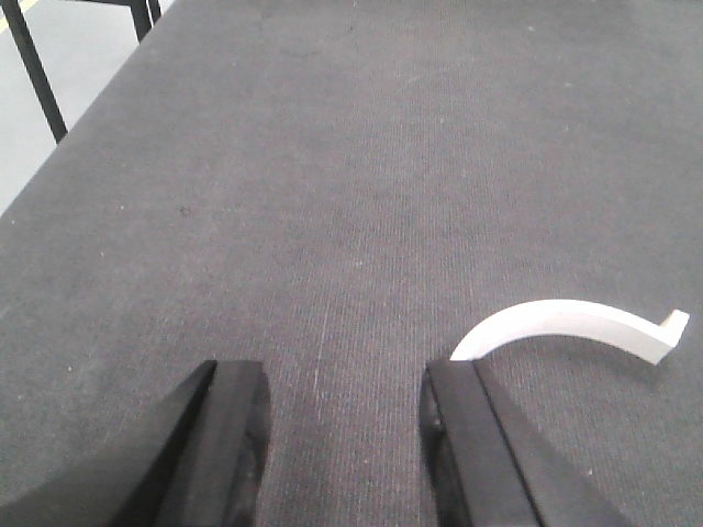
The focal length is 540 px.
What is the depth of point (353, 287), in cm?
33.6
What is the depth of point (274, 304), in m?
0.33
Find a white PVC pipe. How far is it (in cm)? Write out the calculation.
Location: (591, 321)
Endpoints: (473, 329), (681, 333)
Span in pixels = √((681 - 473)² + (333 - 329)²) = 208 px
Real span ≈ 11.2 cm
Depth = focal length × real span / span in pixels = 540 × 11.2 / 208 = 29.1 cm
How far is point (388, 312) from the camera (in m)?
0.32
